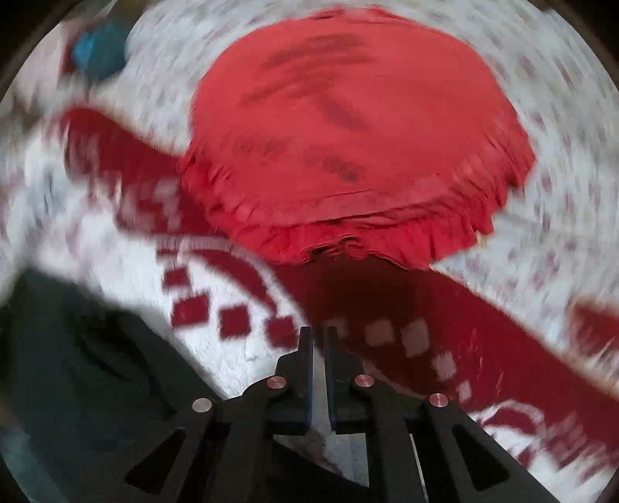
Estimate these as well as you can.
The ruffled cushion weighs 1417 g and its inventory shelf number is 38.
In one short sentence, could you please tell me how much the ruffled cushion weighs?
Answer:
The ruffled cushion weighs 1417 g.
Which is farther out, pixel (331, 112) or pixel (164, 154)? Reply in plain English.
Answer:
Pixel (164, 154), I'd say.
What's the range from the camera to pixel (127, 236)? Use inches. Reply in plain English.
Answer:
6.7 inches or so.
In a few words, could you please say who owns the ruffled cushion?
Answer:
Sorry, the photo can't show that.
Let me know whether pixel (470, 145) is farther from the camera than 4 inches.
Answer:
Yep
Camera-to-red ruffled heart-shaped cushion near (348, 127) range? Use inches. Reply in plain English.
Answer:
Its depth is about 6.1 inches.
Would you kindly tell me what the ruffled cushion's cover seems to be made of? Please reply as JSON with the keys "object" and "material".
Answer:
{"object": "ruffled cushion's cover", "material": "fabric"}
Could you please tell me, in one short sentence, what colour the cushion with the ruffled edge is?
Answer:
The cushion with the ruffled edge is red.
